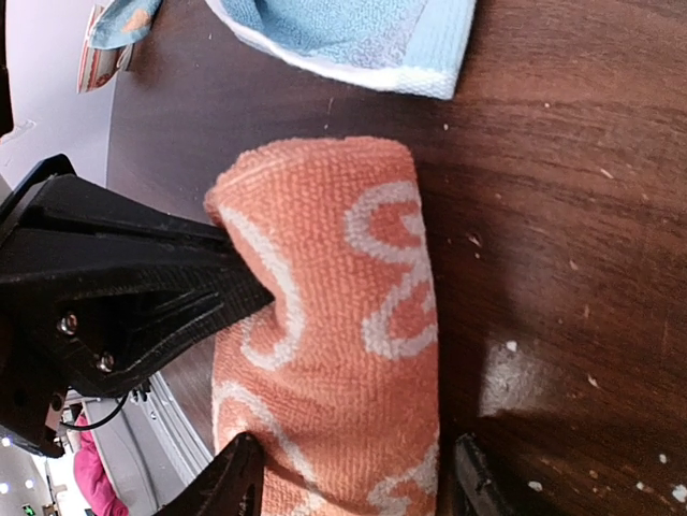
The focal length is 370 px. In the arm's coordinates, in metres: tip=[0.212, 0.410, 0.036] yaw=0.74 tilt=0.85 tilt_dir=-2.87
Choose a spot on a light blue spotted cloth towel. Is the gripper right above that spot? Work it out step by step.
Light blue spotted cloth towel: pixel (388, 45)
Going straight down, the gripper lands at: (354, 451)
Gap right in the image ≈ 0.004 m
Gap up in the image ≈ 0.113 m
Image right, in the arm's axes = (cos(yaw), sin(yaw)) = (cos(0.74), sin(0.74)) = (0.738, 0.674)
Image up, in the arm's axes = (-sin(yaw), cos(yaw)) = (-0.674, 0.738)
Move = gap right × image right + gap up × image up = 0.004 × (0.738, 0.674) + 0.113 × (-0.674, 0.738) = (-0.073, 0.086) m
Goal = tip + move = (0.212, 0.410) + (-0.073, 0.086) = (0.139, 0.496) m
Length of the move = √((-0.073)² + 0.086²) = 0.113 m
Lined up (within 0.02 m)? 0.113 ≥ 0.02, so no
